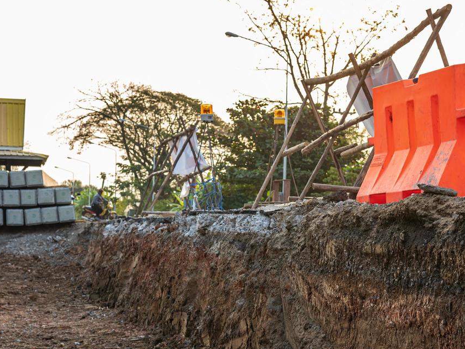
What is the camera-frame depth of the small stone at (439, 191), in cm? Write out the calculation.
Edges: (417, 187), (457, 194)
Physical span parallel to the image plane ~ 29.8 cm
Apparent span = sqrt((457 - 417)**2 + (194 - 187)**2) = 41 px
Focal length ~ 710 px
Depth = focal length * physical span / apparent span = 710 * 29.8 / 41 = 516.0 cm
